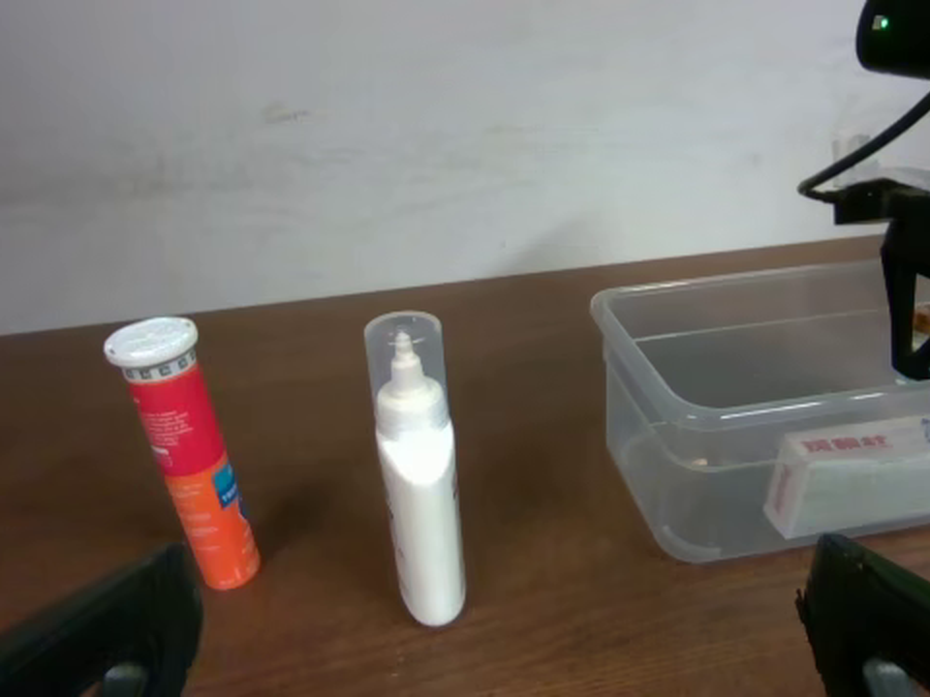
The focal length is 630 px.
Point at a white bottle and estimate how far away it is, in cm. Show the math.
Position in the image: (413, 415)
Edges: (386, 481), (453, 476)
Size in the image = sqrt((453 - 386)^2 + (481 - 476)^2) = 67 px
True size ≈ 2.7 cm
Depth = focal length * true size / size in the image = 630 * 2.7 / 67 = 25.4 cm
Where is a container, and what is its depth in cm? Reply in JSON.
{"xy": [744, 355], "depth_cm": 39.8}
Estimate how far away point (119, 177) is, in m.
0.532
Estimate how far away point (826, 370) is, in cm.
41.5
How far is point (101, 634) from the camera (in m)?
0.073
